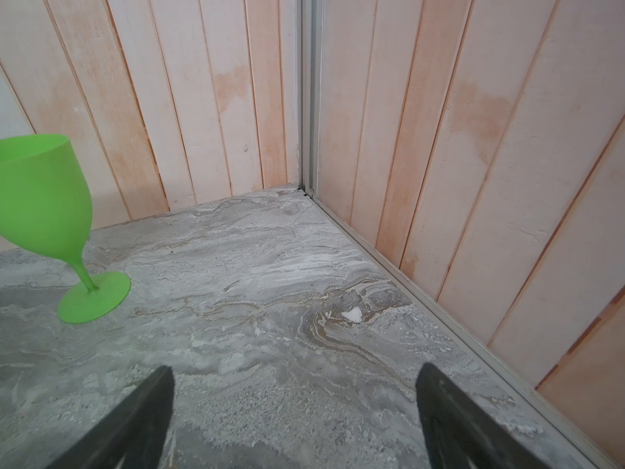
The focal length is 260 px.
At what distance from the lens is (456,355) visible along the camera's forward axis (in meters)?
0.260

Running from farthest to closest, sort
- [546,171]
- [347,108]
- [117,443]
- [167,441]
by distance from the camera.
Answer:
[347,108], [546,171], [167,441], [117,443]

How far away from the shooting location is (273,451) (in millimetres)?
192

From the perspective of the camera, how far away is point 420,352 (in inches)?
10.25

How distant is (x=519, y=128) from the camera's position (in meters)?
0.233

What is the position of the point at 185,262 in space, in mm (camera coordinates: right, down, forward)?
(-177, 36, 353)

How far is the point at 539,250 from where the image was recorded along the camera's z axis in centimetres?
24.0

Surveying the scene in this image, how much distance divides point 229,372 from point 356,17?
0.440 m

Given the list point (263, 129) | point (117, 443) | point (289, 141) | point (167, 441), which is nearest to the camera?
point (117, 443)

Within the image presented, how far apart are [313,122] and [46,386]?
1.586 feet

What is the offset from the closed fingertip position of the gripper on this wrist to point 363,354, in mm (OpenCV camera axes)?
(54, 57, 161)

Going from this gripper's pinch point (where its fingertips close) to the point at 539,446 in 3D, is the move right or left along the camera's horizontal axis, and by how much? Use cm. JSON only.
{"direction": "right", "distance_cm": 17.3}

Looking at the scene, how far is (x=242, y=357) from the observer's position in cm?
24.8

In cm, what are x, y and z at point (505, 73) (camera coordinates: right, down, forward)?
(16.3, -12.7, 23.2)

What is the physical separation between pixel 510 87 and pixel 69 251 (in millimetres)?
427

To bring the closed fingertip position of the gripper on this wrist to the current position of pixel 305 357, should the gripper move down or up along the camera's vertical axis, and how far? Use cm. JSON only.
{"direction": "down", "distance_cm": 5.9}

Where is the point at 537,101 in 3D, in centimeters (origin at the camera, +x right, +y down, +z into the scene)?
(17.7, -9.7, 21.8)

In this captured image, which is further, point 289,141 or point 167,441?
point 289,141

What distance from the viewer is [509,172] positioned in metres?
0.246

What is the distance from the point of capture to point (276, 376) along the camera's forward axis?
23.5cm

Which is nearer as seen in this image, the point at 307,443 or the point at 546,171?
the point at 307,443

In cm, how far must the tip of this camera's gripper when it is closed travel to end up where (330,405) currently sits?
14.9

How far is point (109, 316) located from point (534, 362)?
0.437 meters

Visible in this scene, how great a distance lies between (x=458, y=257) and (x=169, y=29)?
47.5 centimetres

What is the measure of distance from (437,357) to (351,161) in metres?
0.296

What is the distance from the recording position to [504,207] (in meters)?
0.257

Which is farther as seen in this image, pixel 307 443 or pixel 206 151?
pixel 206 151
